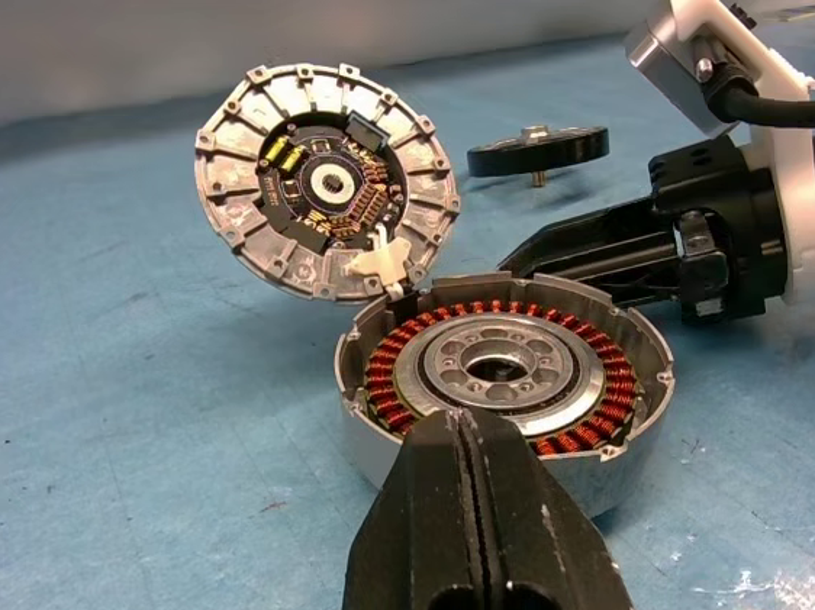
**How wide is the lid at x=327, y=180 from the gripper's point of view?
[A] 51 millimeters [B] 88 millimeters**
B

